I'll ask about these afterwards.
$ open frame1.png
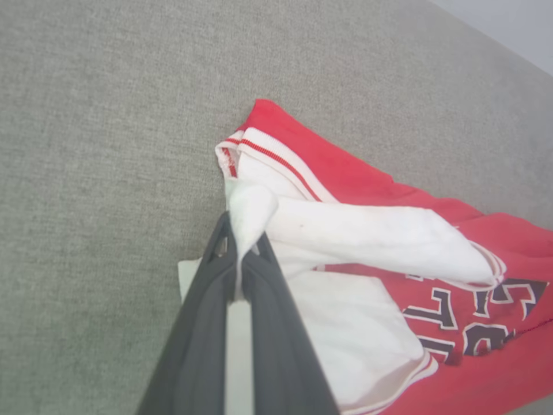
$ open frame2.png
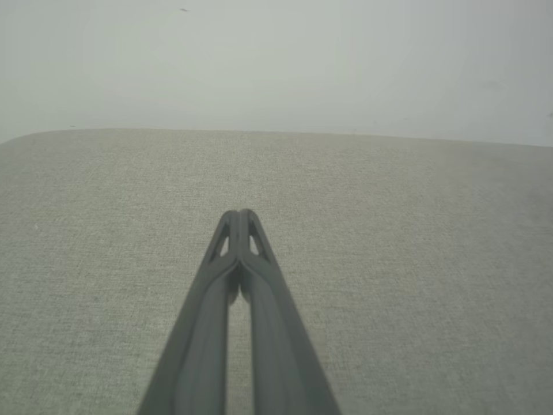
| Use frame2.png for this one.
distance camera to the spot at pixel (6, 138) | 58.7 cm. |
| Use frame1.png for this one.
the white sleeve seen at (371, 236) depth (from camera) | 15.7 cm. |
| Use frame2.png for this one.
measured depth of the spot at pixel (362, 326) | 19.7 cm. |
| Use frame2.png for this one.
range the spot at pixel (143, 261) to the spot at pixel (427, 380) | 20.8 cm. |
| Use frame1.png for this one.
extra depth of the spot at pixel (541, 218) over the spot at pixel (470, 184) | 4.2 cm. |
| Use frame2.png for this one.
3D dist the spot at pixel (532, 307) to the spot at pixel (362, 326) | 14.0 cm. |
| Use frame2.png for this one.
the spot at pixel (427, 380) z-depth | 18.0 cm. |
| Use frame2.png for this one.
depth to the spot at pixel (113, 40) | 49.4 cm. |
